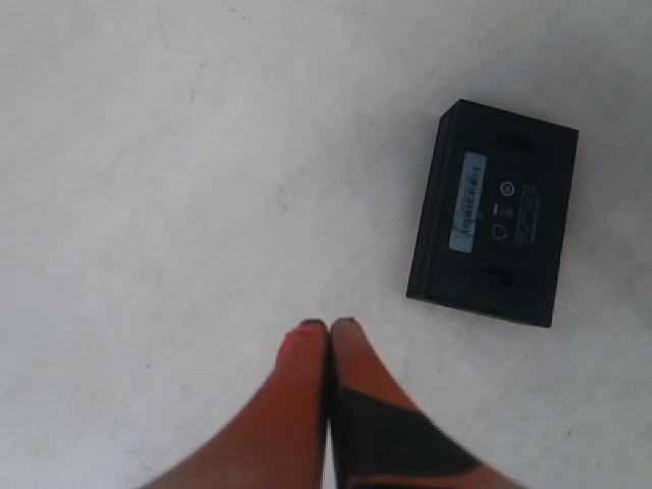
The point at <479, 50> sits 0.231 metres from the camera.
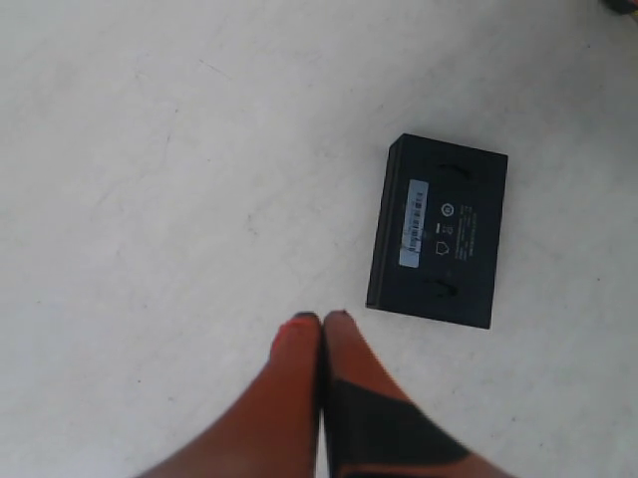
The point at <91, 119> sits 0.230 metres from the camera.
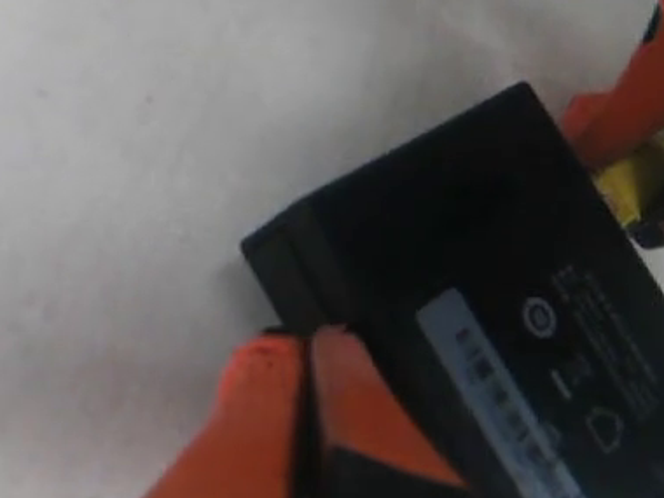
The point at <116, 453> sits 0.135 metres from the camera.
